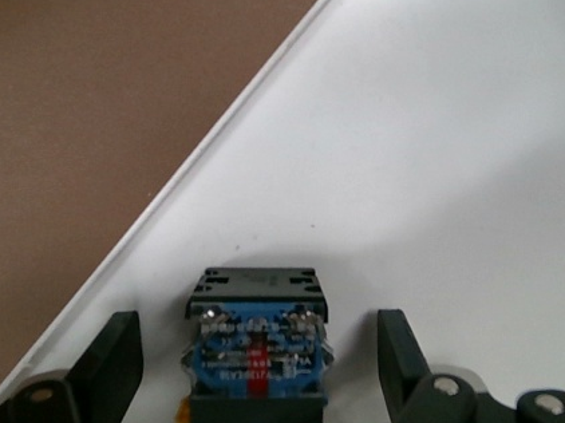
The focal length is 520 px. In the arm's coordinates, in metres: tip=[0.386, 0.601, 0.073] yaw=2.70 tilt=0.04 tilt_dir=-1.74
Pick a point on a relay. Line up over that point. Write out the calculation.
Relay: at (259, 354)
Going straight down, the gripper lands at: (258, 328)
Gap right in the picture ≈ 0.002 m
Gap up in the picture ≈ 0.008 m (measured parallel to the ground, though from here the point appears below the landing spot)
Picture right, in the arm's axes = (cos(yaw), sin(yaw)) = (cos(2.70), sin(2.70)) = (-0.904, 0.427)
Picture up, in the arm's axes = (-sin(yaw), cos(yaw)) = (-0.427, -0.904)
Move = gap right × picture right + gap up × picture up = 0.002 × (-0.904, 0.427) + 0.008 × (-0.427, -0.904) = (-0.005, -0.006) m
Goal = tip + move = (0.386, 0.601) + (-0.005, -0.006) = (0.381, 0.595) m
Distance to move = √((-0.005)² + (-0.006)²) = 0.008 m
Lined up before moving (within 0.02 m)? 0.008 < 0.02, so yes
